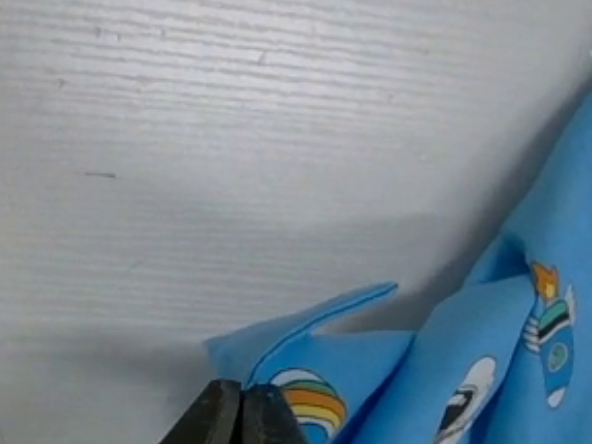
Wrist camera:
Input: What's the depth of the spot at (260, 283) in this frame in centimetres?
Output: Close to 27.0 centimetres.
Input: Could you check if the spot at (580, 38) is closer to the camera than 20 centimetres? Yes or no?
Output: No
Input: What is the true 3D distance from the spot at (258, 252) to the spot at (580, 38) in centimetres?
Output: Estimated: 15.6 centimetres.
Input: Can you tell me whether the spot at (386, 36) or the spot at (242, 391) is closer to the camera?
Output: The spot at (242, 391) is closest.
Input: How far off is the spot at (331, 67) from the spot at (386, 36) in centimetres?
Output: ~2.4 centimetres
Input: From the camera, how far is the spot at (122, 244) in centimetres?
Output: I'd estimate 25.0 centimetres.
